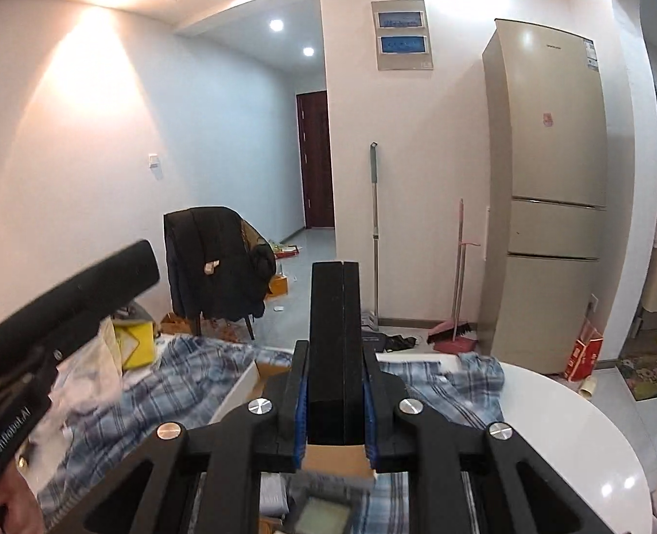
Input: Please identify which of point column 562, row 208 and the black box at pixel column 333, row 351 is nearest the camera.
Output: black box at pixel column 333, row 351
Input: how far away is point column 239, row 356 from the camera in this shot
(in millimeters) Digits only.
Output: 559
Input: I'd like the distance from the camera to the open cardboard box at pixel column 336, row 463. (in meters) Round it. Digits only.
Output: 0.34
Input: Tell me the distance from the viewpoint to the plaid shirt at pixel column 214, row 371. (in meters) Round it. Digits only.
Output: 0.51
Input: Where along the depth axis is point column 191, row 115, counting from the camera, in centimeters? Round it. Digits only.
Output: 211
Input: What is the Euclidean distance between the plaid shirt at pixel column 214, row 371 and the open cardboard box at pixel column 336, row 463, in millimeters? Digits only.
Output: 294
